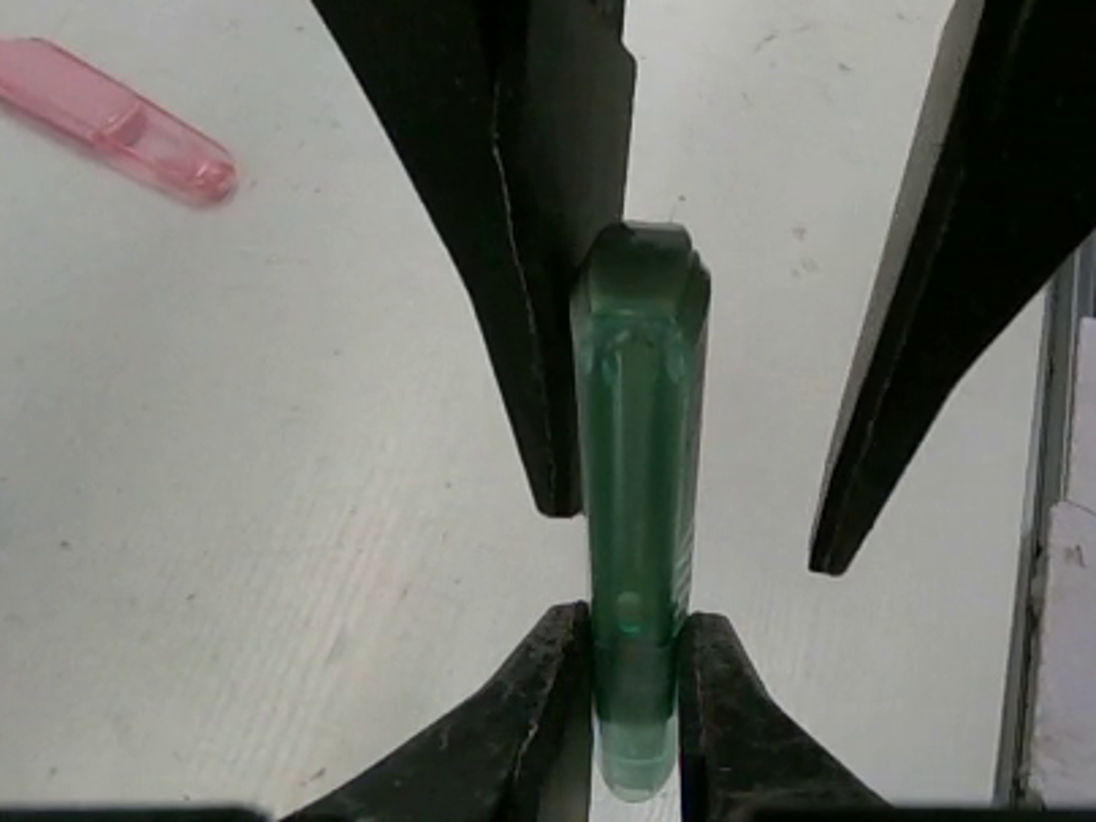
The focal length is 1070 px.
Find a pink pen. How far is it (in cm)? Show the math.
Position in the image: (39, 80)
Edge pixels: (60, 132), (96, 71)
Span in pixels = sqrt((96 - 60)^2 + (132 - 71)^2) = 71 px
Real span: about 2.5 cm
Distance from the camera = focal length * real span / span in pixels = 1070 * 2.5 / 71 = 37.7 cm
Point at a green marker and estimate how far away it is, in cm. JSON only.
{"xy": [641, 297], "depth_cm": 10.5}
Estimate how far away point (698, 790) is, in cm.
8.7
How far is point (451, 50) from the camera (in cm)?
8.7
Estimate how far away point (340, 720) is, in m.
0.30
